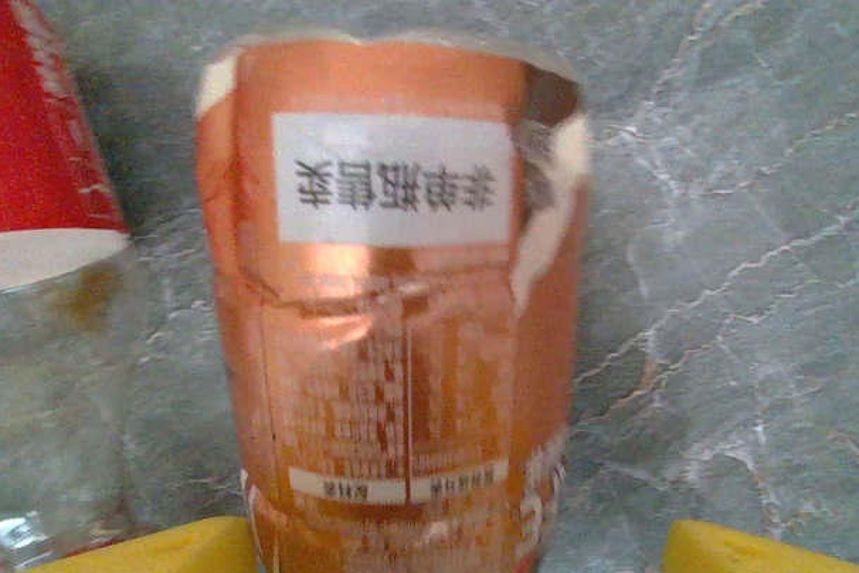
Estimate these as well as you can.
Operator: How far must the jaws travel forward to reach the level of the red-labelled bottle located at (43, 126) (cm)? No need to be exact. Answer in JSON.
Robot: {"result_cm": 4}
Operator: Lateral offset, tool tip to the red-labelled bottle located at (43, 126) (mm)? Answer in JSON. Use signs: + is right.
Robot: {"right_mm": -75}
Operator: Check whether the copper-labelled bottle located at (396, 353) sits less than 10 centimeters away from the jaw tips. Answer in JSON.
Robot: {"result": true}
